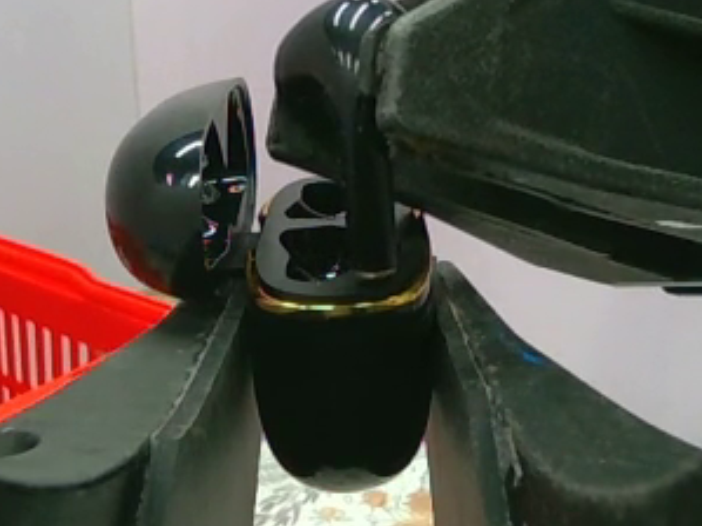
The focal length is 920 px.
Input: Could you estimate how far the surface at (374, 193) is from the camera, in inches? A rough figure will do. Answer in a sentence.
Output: The surface at (374, 193) is at a depth of 4in.
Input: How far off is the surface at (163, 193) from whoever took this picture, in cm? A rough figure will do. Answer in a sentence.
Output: From where the picture was taken, the surface at (163, 193) is about 12cm away.
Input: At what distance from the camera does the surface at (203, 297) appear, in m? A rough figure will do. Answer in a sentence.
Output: The surface at (203, 297) sits 0.12m from the camera.
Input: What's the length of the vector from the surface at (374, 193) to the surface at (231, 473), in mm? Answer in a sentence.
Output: The direct distance between the surface at (374, 193) and the surface at (231, 473) works out to 49mm.
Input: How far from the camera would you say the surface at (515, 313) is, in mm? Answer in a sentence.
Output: From the lens, the surface at (515, 313) is about 747mm away.
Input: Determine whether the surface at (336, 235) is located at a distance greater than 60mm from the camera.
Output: Yep.
